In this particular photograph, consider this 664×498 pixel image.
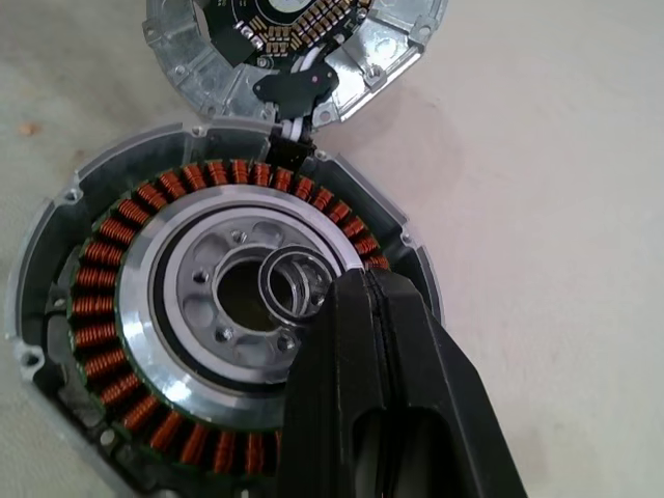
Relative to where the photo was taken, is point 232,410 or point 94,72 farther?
point 94,72

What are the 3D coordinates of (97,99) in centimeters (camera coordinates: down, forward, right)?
(-4.4, 12.1, -6.9)

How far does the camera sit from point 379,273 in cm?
9.8

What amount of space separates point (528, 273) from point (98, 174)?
138 mm

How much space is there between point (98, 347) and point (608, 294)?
0.559ft

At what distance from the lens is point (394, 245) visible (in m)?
0.112

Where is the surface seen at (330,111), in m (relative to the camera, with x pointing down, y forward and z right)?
(-0.036, 0.108, 0.001)

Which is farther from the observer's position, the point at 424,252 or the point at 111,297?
the point at 424,252

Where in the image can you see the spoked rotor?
(239, 311)

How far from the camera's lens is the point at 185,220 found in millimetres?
93

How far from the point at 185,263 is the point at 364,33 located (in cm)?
7.7

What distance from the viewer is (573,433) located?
4.90 inches

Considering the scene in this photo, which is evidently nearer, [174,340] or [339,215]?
[174,340]

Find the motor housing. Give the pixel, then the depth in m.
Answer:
(62, 206), 0.084 m

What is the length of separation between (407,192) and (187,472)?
0.106m

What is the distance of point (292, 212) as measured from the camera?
104mm

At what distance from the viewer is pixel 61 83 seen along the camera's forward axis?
0.121 metres

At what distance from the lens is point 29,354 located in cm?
7.6

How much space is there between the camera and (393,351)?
0.207 ft
